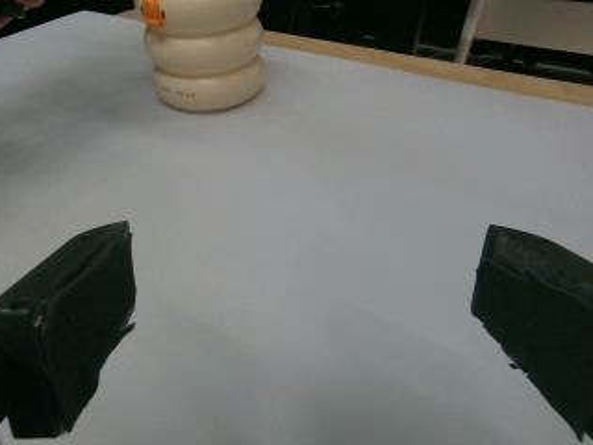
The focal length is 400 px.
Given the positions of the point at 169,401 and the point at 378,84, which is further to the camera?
the point at 378,84

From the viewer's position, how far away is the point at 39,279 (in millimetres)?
63

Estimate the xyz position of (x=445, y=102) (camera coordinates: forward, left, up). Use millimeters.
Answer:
(357, -127, 103)

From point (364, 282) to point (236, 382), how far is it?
3.25 inches

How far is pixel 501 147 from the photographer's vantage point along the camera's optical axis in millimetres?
307

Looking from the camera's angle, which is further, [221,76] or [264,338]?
[221,76]

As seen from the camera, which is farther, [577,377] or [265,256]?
[265,256]

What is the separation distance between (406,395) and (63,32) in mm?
588

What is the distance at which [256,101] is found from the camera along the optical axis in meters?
0.360

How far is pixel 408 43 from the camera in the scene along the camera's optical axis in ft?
5.300

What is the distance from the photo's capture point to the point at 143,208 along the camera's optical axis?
0.826 ft

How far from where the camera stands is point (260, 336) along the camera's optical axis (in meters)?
0.188

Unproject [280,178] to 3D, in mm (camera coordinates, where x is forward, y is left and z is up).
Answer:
(276, 11, 30)

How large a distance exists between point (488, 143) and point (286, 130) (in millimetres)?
151

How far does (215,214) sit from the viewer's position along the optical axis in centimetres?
24.9

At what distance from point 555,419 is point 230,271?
0.505 feet

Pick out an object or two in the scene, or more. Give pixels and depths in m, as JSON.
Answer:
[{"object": "cup", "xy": [206, 56], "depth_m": 0.309}]

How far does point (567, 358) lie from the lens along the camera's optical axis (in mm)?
70
